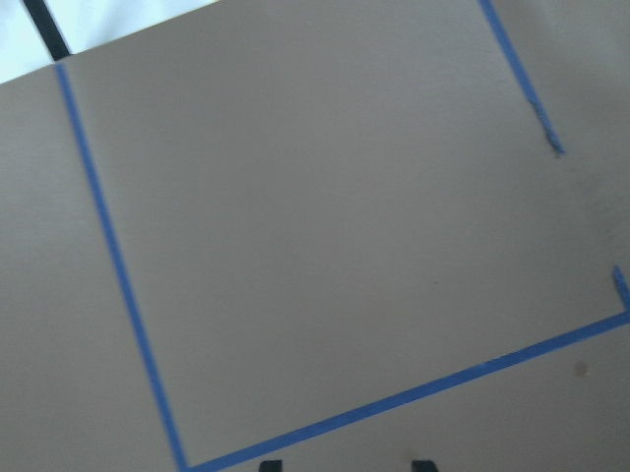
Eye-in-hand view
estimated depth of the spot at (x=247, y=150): 0.433 meters.
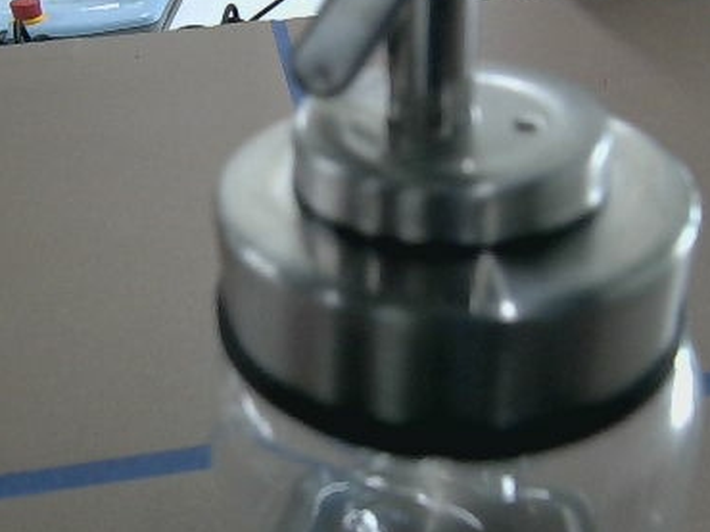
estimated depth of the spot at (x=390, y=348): 0.140 meters.
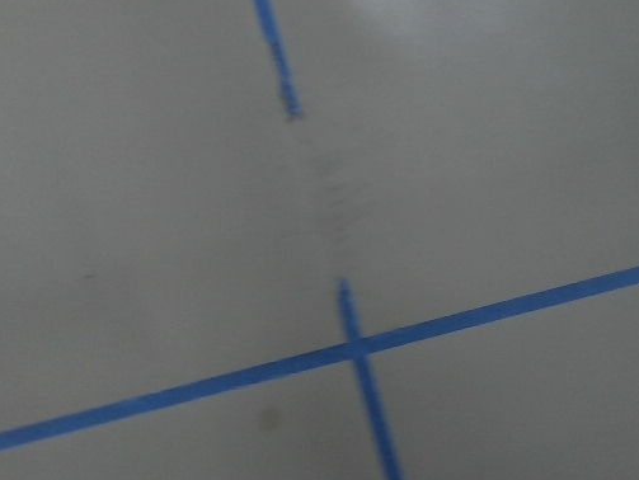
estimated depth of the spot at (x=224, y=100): 0.375 meters.
